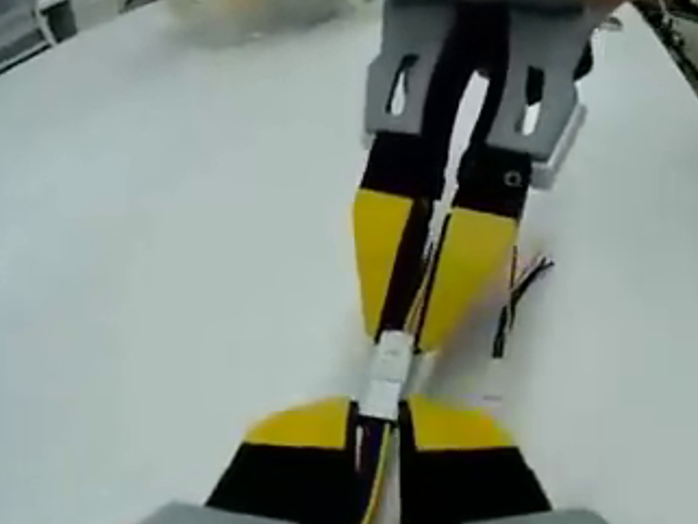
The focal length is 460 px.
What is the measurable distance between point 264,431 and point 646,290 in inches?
8.54

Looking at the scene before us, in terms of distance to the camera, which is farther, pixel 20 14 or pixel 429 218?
pixel 20 14

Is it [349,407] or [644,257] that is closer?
[349,407]

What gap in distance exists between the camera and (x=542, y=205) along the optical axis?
277 millimetres

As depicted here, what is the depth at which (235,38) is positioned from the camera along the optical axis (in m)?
0.627

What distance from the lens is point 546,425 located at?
17.2 centimetres

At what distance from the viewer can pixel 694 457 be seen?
0.142m

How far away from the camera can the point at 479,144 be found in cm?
14.5

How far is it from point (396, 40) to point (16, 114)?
62.8cm

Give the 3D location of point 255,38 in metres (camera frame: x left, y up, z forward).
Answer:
(0.147, 0.329, 0.620)

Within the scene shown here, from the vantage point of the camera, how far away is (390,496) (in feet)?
0.524

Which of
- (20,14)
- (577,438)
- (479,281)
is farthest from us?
(20,14)

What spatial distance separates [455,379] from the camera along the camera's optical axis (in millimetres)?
196

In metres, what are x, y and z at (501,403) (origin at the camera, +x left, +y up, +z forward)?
(-0.063, -0.063, 0.184)

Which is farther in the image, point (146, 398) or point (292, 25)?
point (292, 25)

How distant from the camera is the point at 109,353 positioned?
0.715 feet

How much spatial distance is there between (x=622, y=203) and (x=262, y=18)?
58.4 centimetres

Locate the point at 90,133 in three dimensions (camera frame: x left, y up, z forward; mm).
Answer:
(279, 124, 420)

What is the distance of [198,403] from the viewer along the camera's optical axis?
196 millimetres

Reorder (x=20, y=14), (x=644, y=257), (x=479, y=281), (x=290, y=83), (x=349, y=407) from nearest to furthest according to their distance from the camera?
(x=349, y=407)
(x=479, y=281)
(x=644, y=257)
(x=290, y=83)
(x=20, y=14)

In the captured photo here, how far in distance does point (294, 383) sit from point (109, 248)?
16.8cm

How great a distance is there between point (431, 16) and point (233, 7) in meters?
0.575

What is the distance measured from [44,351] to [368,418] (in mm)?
202
